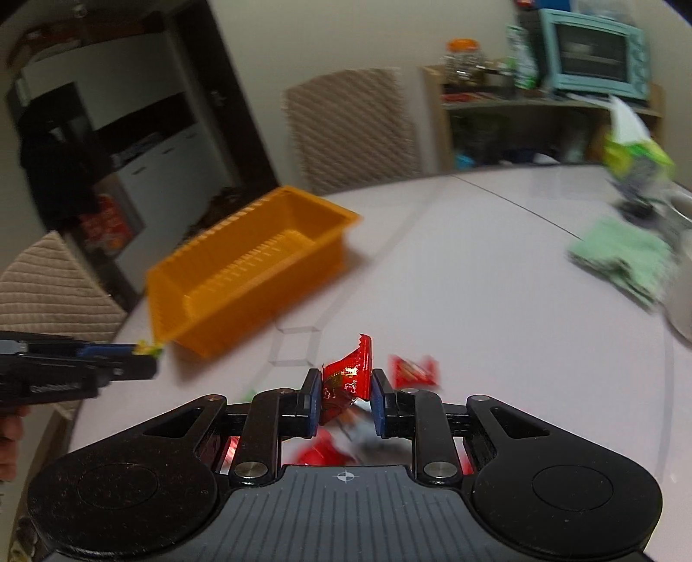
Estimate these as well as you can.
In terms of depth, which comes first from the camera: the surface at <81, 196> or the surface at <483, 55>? The surface at <483, 55>.
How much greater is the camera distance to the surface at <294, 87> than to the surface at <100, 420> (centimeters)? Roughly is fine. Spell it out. Sixty-four centimetres.
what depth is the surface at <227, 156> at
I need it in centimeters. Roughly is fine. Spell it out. Two hundred ninety-one centimetres.
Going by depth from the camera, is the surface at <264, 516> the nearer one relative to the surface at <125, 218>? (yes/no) Yes.
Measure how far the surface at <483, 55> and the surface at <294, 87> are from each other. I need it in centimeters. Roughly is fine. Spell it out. Sixty-nine centimetres.
